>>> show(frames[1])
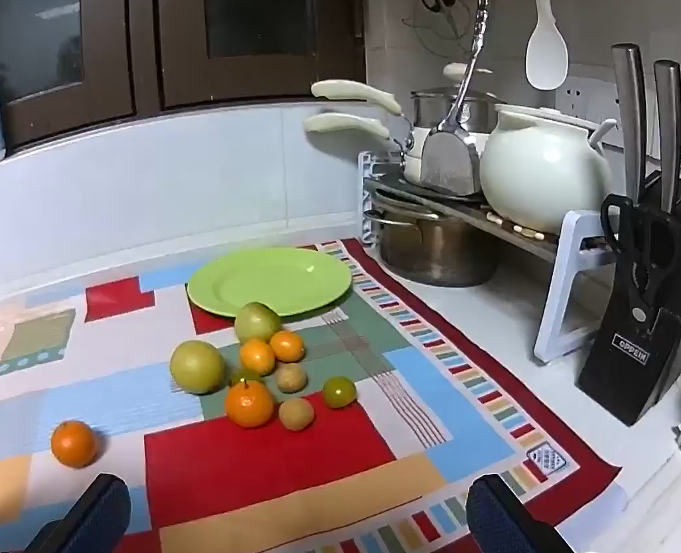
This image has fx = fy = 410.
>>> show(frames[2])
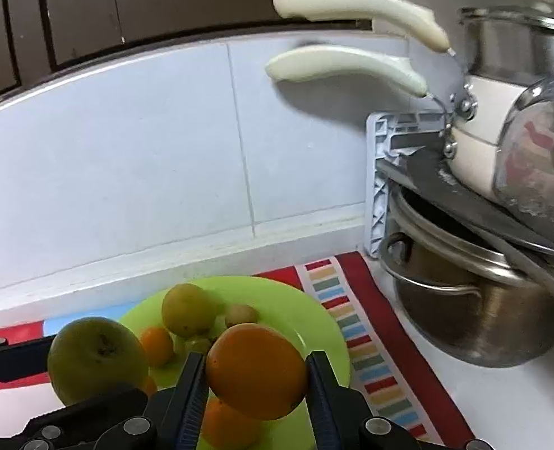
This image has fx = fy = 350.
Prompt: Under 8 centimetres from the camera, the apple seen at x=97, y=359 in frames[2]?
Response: no

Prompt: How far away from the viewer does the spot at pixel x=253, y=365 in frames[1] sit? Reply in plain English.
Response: That's 37.0 centimetres.

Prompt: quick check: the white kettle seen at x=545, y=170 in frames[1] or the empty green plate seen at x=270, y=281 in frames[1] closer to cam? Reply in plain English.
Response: The white kettle, I think.

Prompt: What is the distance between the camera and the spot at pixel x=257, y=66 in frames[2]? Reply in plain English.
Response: About 29.0 centimetres.

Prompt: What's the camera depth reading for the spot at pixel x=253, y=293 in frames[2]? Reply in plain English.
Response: It's 32.7 centimetres away.

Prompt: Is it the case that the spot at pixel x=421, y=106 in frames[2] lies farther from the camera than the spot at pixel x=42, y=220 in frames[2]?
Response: yes

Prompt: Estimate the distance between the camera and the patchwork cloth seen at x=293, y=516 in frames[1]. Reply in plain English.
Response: I'd estimate 23.7 centimetres.

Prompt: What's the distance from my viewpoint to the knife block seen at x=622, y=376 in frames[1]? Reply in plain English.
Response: It's roughly 32.0 centimetres from the lens.

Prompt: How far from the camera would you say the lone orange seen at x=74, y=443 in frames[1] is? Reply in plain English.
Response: It's 25.0 centimetres away.

